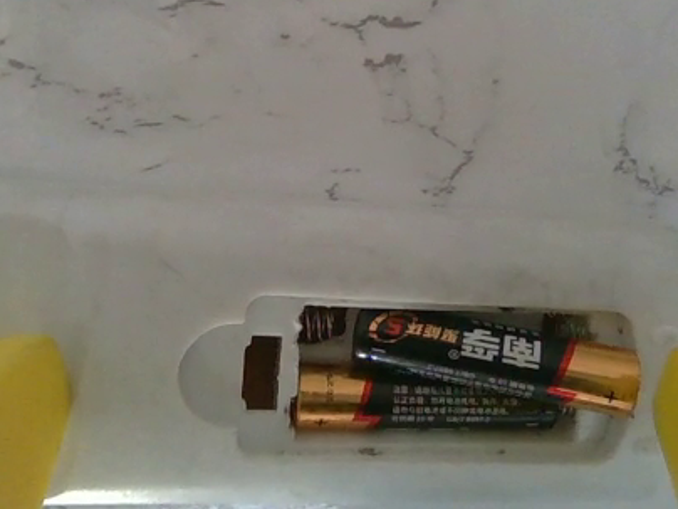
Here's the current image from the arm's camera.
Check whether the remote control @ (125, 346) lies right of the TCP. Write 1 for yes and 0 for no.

0

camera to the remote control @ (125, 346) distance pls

About 3.7in.

